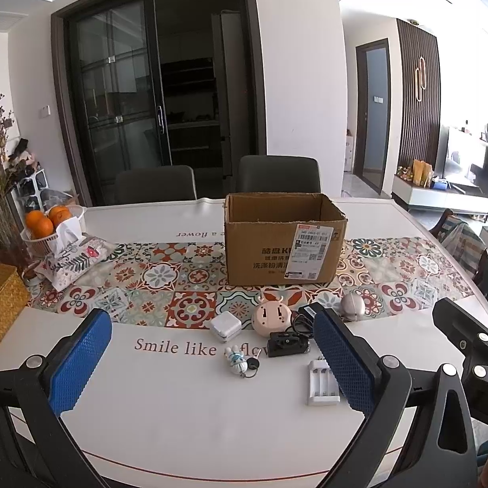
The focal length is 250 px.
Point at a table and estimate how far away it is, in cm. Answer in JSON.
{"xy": [175, 408], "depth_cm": 29.9}
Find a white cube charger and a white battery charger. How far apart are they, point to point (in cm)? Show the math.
White cube charger: pixel (225, 325), depth ≈ 40.0 cm
White battery charger: pixel (321, 383), depth ≈ 30.3 cm
Difference in the image plane ≈ 16.4 cm
Depth difference = 40.0 − 30.3 = 9.7 cm
Distance = √(difference in the image plane² + depth difference²) = √(16.4² + 9.7²) = 19.1 cm
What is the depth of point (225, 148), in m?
1.880
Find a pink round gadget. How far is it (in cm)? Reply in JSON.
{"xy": [271, 319], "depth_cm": 39.4}
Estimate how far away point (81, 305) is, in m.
0.493
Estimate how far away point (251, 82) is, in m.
1.425
